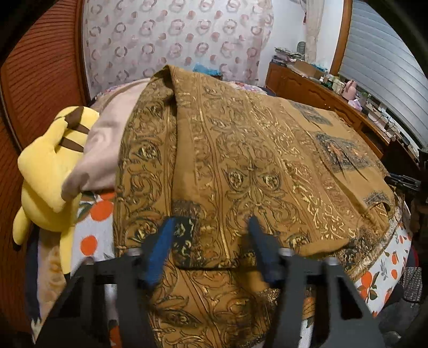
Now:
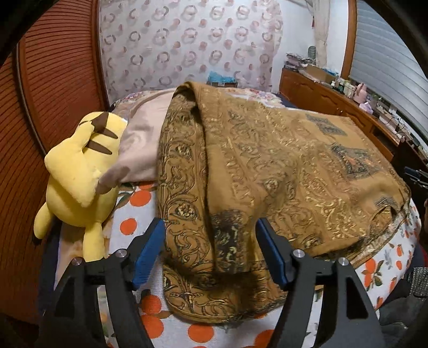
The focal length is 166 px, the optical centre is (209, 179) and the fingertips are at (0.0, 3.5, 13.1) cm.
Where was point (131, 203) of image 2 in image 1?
[91, 216]
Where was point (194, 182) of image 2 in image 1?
[161, 193]
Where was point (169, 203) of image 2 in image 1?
[127, 224]
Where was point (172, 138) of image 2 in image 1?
[135, 137]
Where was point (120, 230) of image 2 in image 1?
[81, 249]
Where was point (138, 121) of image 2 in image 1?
[106, 116]
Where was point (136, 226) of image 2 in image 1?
[97, 246]
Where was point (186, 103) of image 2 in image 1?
[158, 91]
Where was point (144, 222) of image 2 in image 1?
[105, 242]
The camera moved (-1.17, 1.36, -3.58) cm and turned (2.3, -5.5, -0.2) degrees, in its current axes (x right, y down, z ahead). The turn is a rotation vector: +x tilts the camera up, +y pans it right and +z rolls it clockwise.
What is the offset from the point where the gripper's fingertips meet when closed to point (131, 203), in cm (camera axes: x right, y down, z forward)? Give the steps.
In image 1: (91, 216)
Lens distortion: too large to triangulate
Depth ≈ 17.1 cm
Right of the camera ≈ -8.9 cm
Down from the camera ≈ 2.6 cm
From the fingertips = (right, down, depth) - fingertips = (-8.9, 2.6, 17.1) - (0.0, 3.5, 13.1) = (-8.9, -0.9, 4.0) cm
Between the fingers? no
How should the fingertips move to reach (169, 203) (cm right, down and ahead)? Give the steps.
In image 1: (127, 224)
Lens distortion: too large to triangulate
Depth ≈ 14.0 cm
Right of the camera = (x - centre x) · depth / focal length = (169 - 209) · 14.0 / 166 = -3.4 cm
Down from the camera = (y - centre y) · depth / focal length = (203 - 179) · 14.0 / 166 = 2.0 cm
From the fingertips = (right, down, depth) - fingertips = (-3.4, 2.0, 14.0) - (0.0, 3.5, 13.1) = (-3.4, -1.5, 0.9) cm
Between the fingers? maybe
